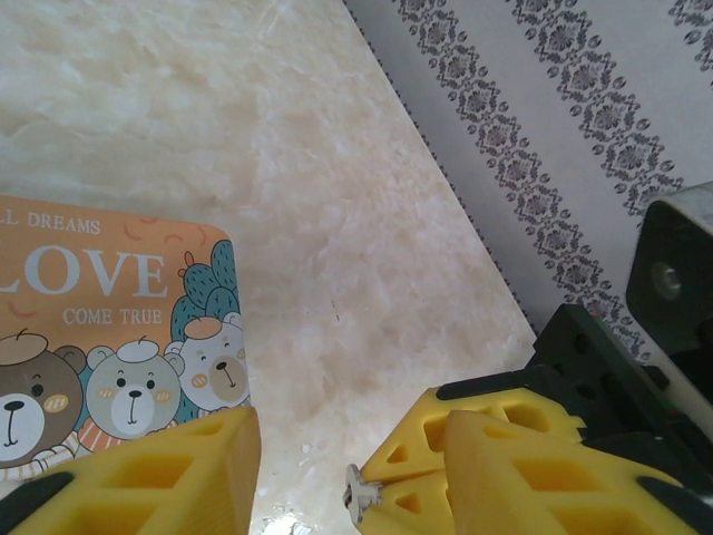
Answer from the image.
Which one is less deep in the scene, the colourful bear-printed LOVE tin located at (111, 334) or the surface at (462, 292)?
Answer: the colourful bear-printed LOVE tin located at (111, 334)
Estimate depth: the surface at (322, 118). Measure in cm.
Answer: about 51.4 centimetres
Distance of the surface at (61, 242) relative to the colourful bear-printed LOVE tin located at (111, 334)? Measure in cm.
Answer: about 5.3 centimetres
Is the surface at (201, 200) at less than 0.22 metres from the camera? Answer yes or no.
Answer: no
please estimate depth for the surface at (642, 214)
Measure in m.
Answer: about 0.571 metres
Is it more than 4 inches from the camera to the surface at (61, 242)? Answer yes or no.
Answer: yes
